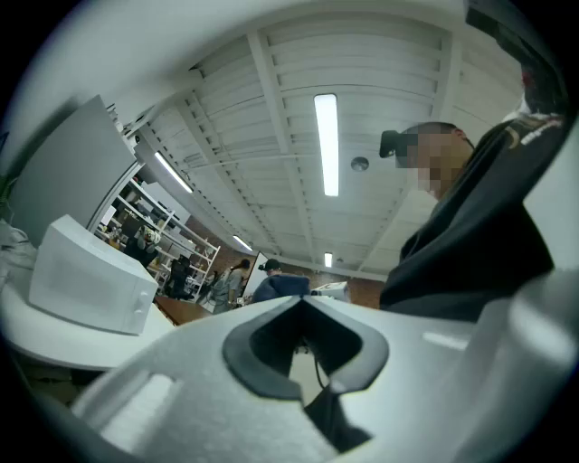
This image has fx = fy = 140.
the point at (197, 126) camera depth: 5.2 feet.
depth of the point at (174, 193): 9.5 feet.
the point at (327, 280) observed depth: 14.8 feet.
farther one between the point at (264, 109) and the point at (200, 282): The point at (200, 282).
